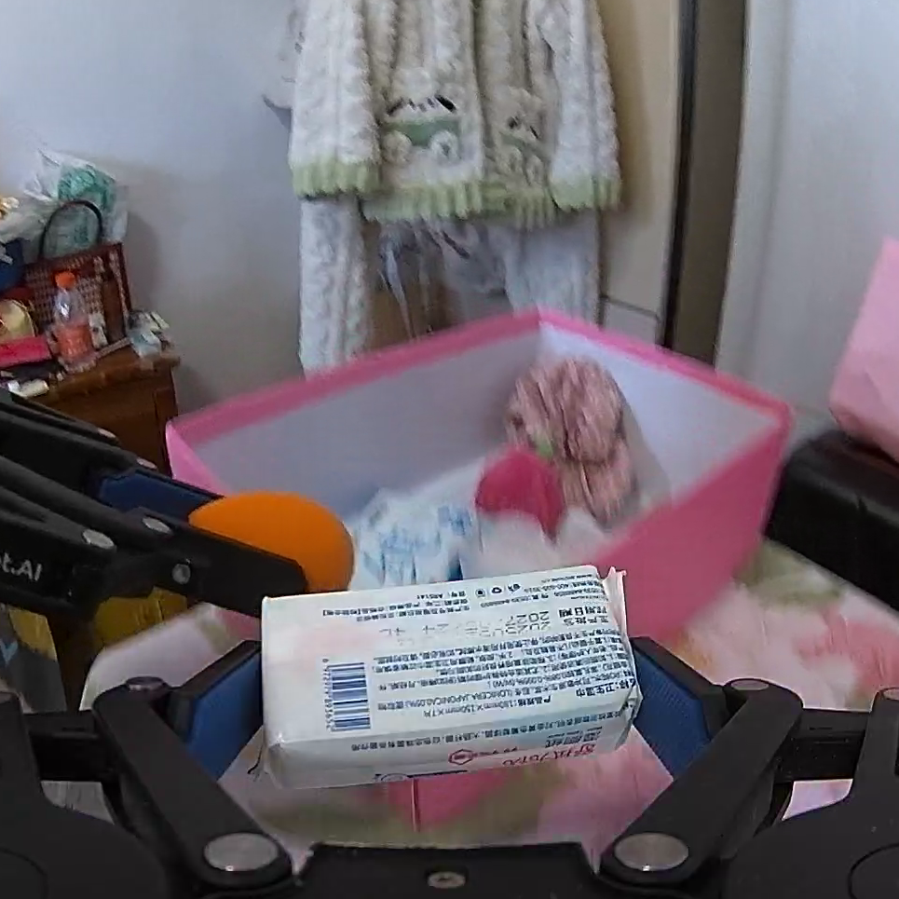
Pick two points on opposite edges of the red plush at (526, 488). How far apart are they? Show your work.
Real size: about 5.1 cm
Edges: (484, 473), (564, 503)
Size in the image = sqrt((564 - 484)^2 + (503 - 473)^2) = 85 px
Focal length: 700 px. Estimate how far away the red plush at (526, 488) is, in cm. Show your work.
Depth = focal length * real size / size in the image = 700 * 5.1 / 85 = 42.0 cm
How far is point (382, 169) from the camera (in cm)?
94.1
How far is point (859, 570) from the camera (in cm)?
75.4
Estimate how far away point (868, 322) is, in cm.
74.5
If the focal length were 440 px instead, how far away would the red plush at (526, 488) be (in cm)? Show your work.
Depth = focal length * real size / size in the image = 440 * 5.1 / 85 = 26.4 cm
